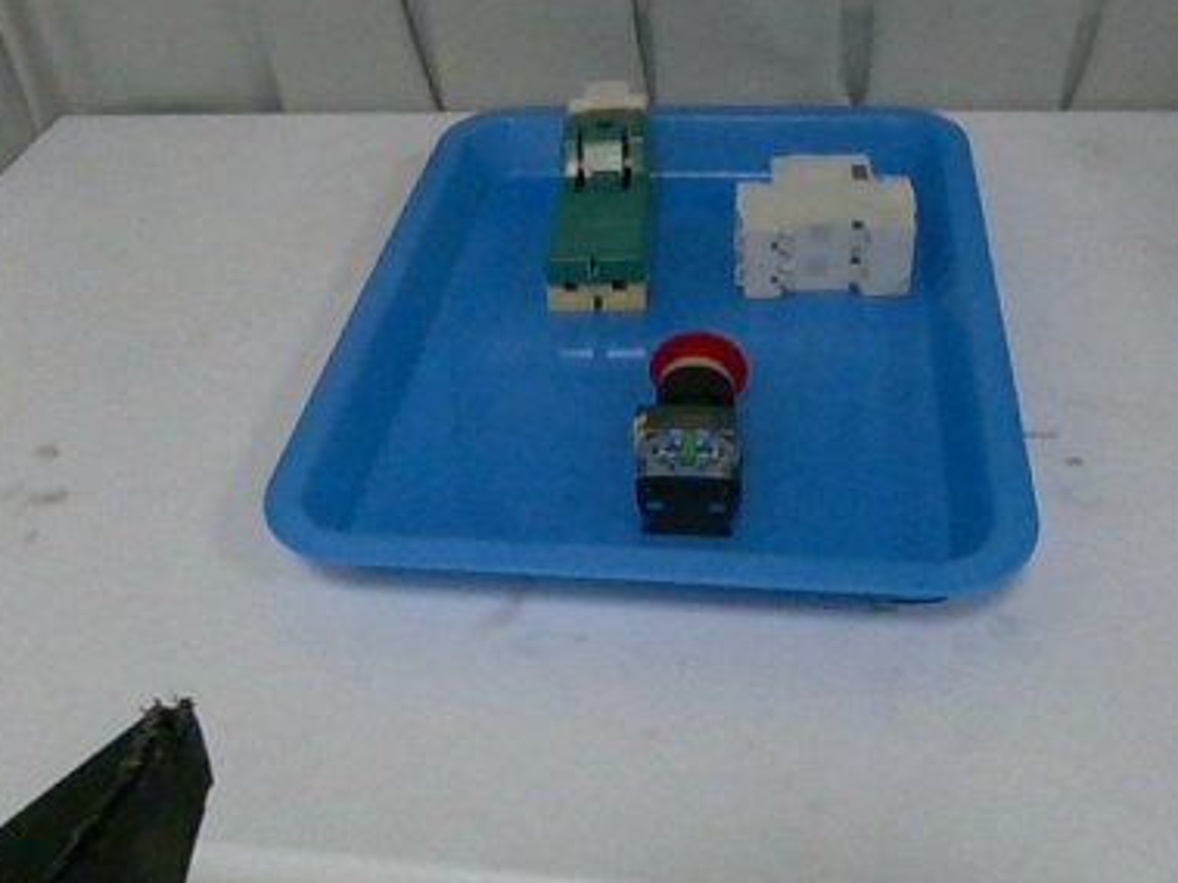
* **gripper opening for the white terminal block at column 828, row 225:** 7.7 centimetres.
* **the blue tray at column 461, row 443 depth from viewpoint:** 51.4 centimetres.
